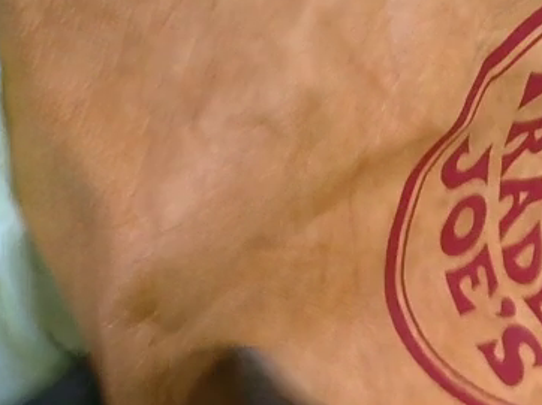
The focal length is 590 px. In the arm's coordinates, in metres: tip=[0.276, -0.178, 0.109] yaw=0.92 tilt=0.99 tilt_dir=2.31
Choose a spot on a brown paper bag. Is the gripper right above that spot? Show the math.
Brown paper bag: pixel (343, 136)
Where the gripper would land: (173, 356)
Gap right in the picture ≈ 0.040 m
Gap up in the picture ≈ 0.055 m
Picture right, in the arm's axes = (cos(yaw), sin(yaw)) = (cos(0.92), sin(0.92)) = (0.606, 0.796)
Picture up, in the arm's axes = (-sin(yaw), cos(yaw)) = (-0.796, 0.606)
Move = gap right * picture right + gap up * picture up = 0.040 * (0.606, 0.796) + 0.055 * (-0.796, 0.606) = (-0.020, 0.065) m
Target = tip + move = (0.276, -0.178) + (-0.020, 0.065) = (0.256, -0.113) m
Length of the move = sqrt((-0.020)^2 + 0.065^2) = 0.068 m
Lined up (within 0.02 m)? 0.068 >= 0.02, so no
